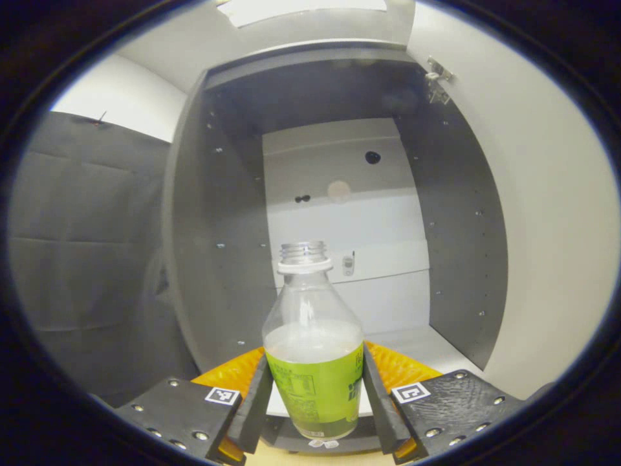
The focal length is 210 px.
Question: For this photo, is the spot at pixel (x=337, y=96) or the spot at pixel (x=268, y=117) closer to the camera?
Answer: spot at pixel (x=337, y=96)

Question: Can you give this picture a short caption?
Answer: Gripper holding a bottle before an open cabinet

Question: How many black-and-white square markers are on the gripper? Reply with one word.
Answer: Two

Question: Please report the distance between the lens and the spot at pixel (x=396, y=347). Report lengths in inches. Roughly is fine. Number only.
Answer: 14

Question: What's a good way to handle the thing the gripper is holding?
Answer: Keep it upright; it's uncapped

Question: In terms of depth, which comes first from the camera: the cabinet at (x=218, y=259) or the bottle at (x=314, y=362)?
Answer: bottle

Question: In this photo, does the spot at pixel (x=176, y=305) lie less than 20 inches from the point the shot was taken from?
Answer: yep

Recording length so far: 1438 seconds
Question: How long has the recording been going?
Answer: 1438 seconds

